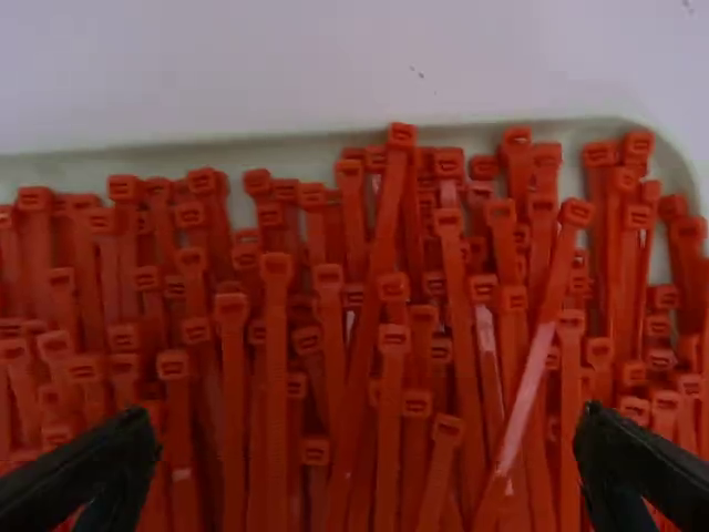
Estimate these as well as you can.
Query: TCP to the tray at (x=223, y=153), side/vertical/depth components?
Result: 49 millimetres left, then 43 millimetres up, then 82 millimetres forward
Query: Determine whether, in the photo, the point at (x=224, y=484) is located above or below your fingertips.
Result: below
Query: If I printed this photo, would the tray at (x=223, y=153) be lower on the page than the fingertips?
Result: no
